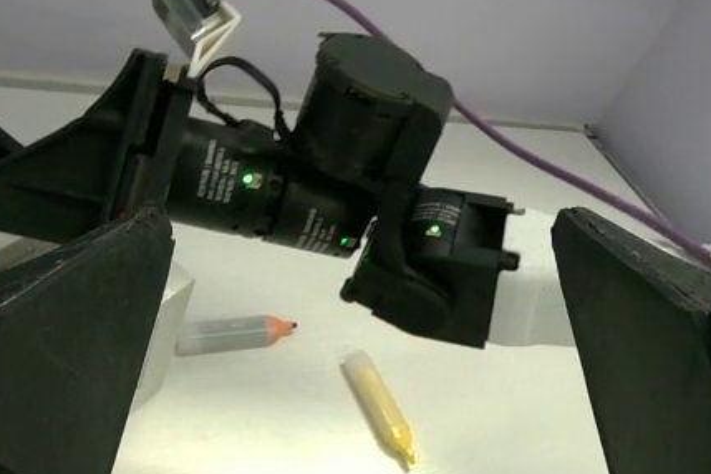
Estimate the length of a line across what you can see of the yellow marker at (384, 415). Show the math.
True size ~ 10.1 cm
Edge pixels: (351, 356), (412, 464)
Apparent size = sqrt((412 - 351)**2 + (464 - 356)**2) = 124 px
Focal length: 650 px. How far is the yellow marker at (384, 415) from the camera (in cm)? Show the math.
Depth = focal length * true size / apparent size = 650 * 10.1 / 124 = 52.9 cm
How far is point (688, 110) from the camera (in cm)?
100.1
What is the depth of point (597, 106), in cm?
113.7
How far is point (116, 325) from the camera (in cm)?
12.3
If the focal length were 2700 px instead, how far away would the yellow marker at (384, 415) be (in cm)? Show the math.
Depth = focal length * true size / apparent size = 2700 * 10.1 / 124 = 219.9 cm
